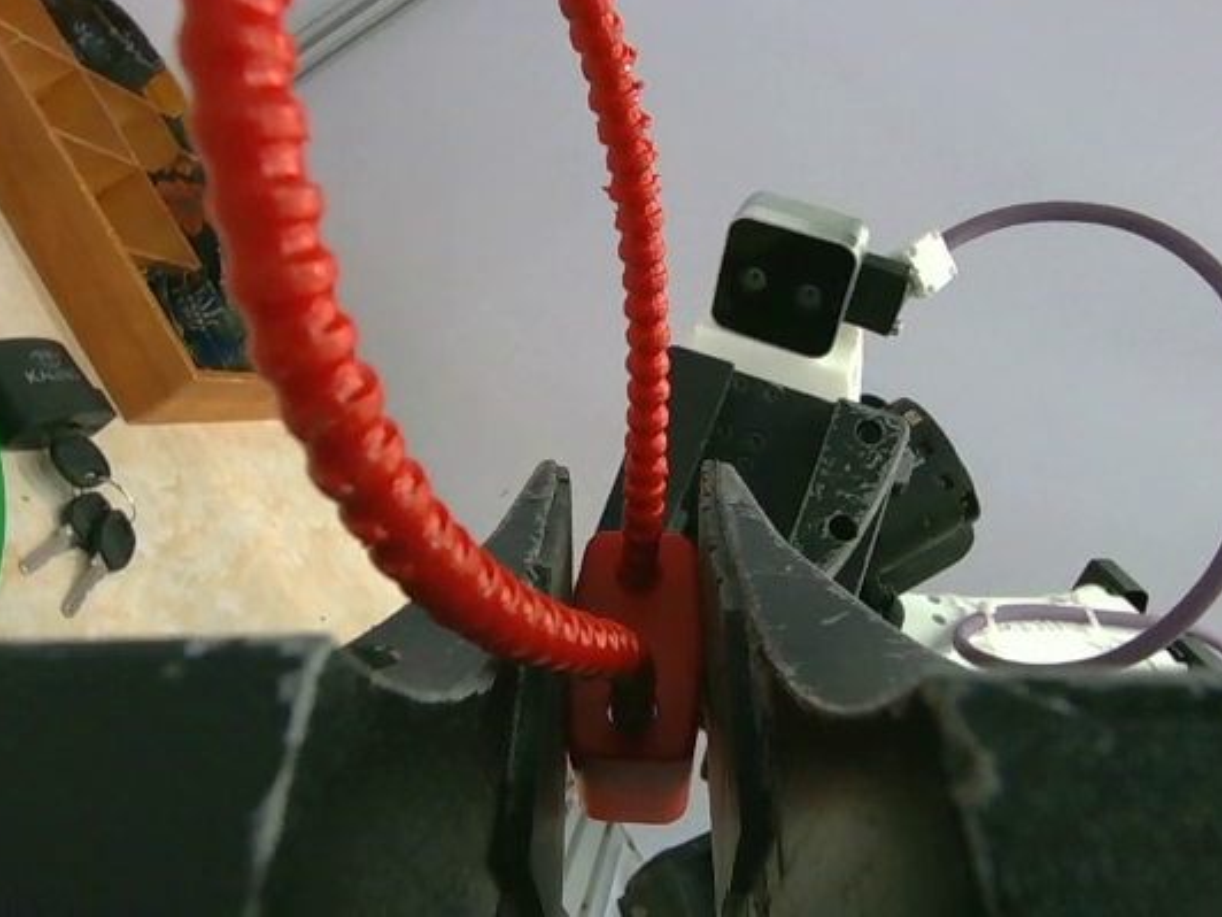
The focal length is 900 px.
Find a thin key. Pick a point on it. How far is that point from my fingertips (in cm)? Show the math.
Where the fingertips would meet: at (642, 482), depth ≈ 14.9 cm
Thin key: at (86, 509), depth ≈ 41.8 cm
Ahead = object depth - fingertip depth = 41.8 - 14.9 = 26.9 cm
Right of the fingertips ≈ -26.0 cm
Down from the fingertips ≈ 4.8 cm
Total distance = sqrt(ahead^2 + right^2 + down^2) = sqrt(26.9^2 + (-26.0)^2 + 4.8^2) = 37.7 cm
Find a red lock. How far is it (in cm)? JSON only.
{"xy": [632, 734], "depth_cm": 11.1}
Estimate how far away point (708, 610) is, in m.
0.115
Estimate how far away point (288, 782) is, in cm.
3.6
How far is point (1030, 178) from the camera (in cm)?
81.8
